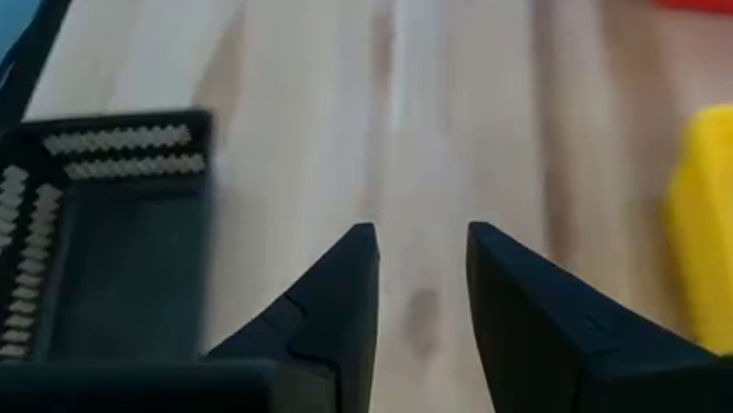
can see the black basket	yes
